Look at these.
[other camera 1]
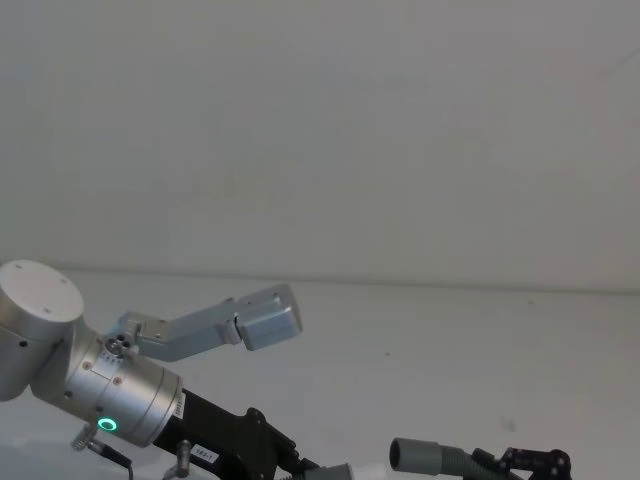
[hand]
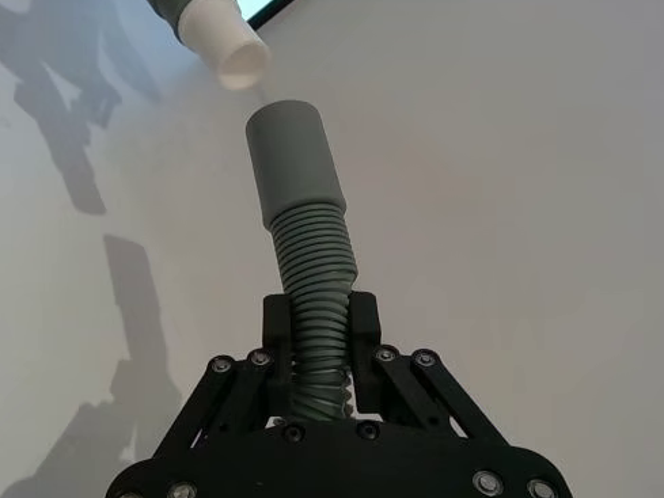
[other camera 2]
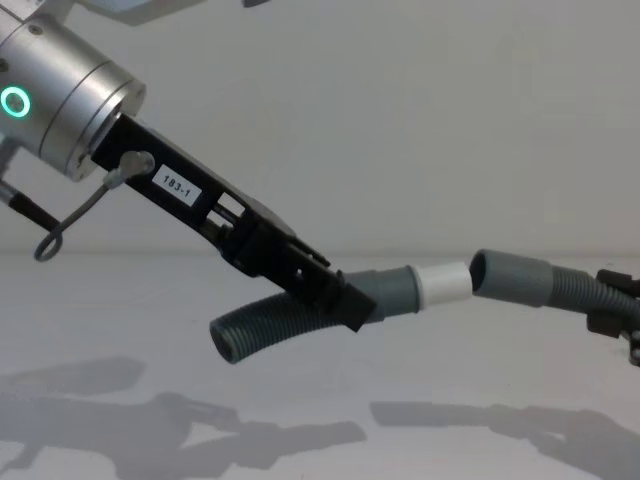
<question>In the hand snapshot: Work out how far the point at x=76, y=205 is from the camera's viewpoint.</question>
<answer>Around 311 mm.</answer>
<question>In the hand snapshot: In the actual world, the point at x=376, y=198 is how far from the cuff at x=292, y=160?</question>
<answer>Looks like 708 mm.</answer>
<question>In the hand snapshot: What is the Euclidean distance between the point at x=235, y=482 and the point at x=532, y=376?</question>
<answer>Straight line: 608 mm.</answer>
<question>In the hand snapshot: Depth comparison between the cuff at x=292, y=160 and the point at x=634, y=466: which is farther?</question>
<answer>The more distant is the point at x=634, y=466.</answer>
